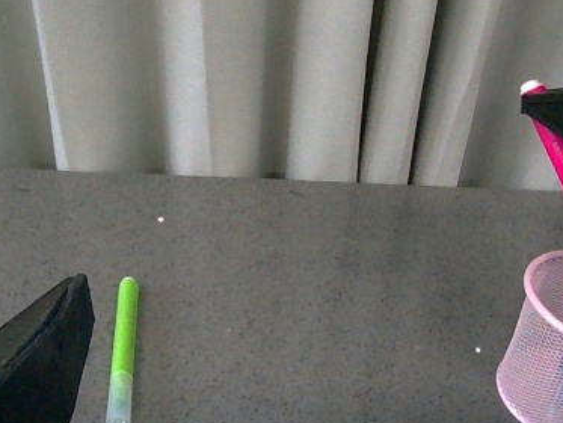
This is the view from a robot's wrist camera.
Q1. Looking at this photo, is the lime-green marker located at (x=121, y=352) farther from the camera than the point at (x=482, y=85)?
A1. No

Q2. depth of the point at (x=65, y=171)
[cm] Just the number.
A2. 65.6

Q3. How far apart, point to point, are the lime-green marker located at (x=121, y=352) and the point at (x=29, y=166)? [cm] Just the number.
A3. 34.7

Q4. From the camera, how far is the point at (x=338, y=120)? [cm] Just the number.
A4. 62.4

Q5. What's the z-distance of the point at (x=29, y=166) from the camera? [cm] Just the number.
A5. 69.0

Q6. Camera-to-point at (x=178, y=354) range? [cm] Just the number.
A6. 45.3

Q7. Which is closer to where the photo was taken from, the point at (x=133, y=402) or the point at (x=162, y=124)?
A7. point at (x=133, y=402)

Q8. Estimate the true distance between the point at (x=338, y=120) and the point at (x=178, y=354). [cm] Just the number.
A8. 29.6

